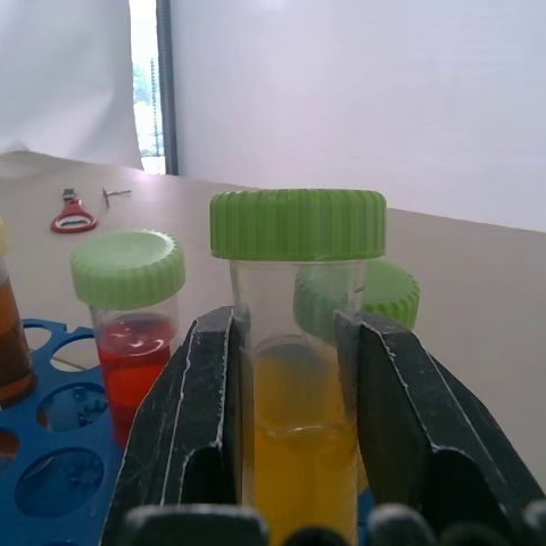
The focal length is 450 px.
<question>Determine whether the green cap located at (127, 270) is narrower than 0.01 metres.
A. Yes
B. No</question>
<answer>B</answer>
